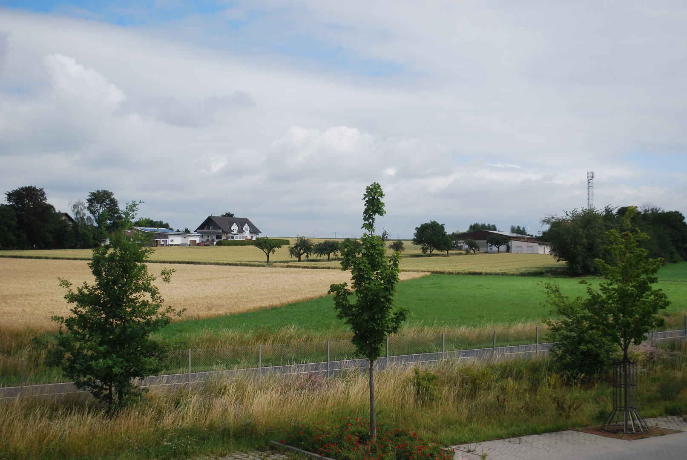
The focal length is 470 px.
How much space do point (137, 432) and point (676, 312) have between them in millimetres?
34591

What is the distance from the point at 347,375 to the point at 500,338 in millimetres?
11758

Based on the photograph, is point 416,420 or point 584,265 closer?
point 416,420

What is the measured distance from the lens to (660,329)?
2659 cm

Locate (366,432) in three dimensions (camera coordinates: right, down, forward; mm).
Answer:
(436, 3829, 8898)

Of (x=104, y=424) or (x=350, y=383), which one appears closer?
(x=104, y=424)

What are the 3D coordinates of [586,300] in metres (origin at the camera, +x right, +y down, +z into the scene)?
(6.40, 1.86, 12.36)

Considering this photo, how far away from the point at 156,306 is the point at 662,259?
1213cm

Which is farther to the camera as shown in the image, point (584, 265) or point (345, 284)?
point (584, 265)

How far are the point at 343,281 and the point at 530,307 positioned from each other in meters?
21.0

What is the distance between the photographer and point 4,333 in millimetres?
18500

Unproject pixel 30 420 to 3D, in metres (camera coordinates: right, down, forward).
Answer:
(-6.10, 3.71, 9.16)

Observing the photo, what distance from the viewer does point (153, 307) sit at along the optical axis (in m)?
10.9

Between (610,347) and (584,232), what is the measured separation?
179 ft

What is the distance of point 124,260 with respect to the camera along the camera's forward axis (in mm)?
10688

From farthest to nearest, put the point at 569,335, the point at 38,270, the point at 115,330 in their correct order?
the point at 38,270
the point at 569,335
the point at 115,330

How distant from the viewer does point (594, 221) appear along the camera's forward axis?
65.4m

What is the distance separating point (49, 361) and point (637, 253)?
1375 cm

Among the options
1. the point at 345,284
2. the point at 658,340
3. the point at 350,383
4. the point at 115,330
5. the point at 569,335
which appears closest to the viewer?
the point at 345,284

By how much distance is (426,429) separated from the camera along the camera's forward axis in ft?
32.9

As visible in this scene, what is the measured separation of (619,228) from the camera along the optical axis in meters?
63.7

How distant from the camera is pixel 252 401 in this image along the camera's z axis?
11.3 m

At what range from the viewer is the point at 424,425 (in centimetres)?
1019
